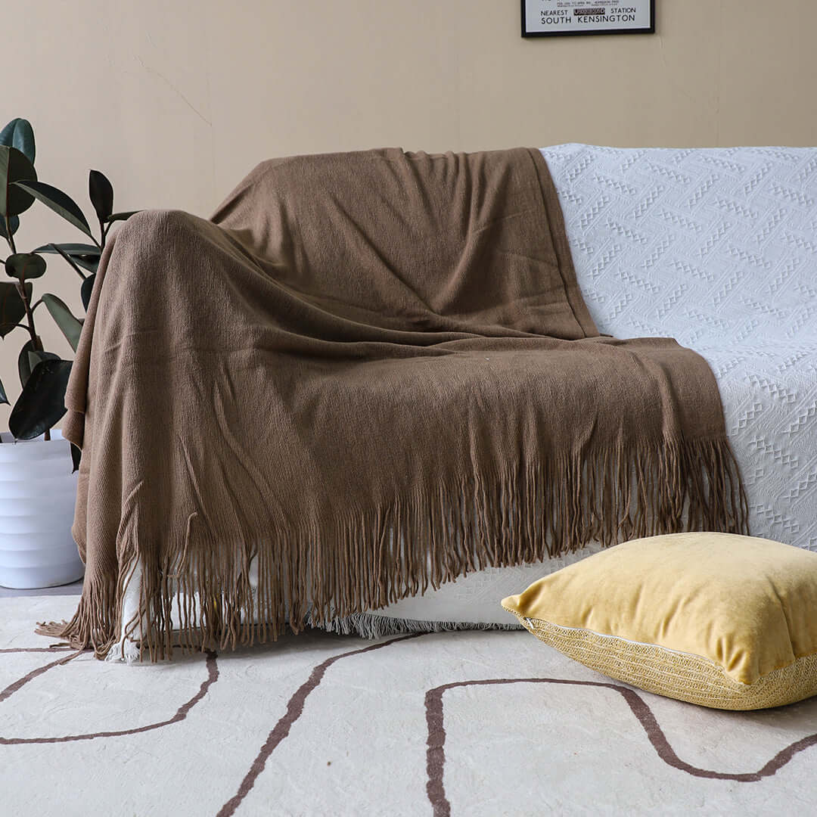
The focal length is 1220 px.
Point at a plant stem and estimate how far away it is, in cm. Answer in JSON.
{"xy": [31, 327], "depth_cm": 249.1}
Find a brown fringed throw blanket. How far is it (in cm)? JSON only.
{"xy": [364, 399], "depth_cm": 200.2}
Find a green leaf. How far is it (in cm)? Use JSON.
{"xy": [57, 203], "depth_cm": 234.6}
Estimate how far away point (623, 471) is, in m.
2.00
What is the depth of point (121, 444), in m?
1.97
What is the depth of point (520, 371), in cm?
206.0
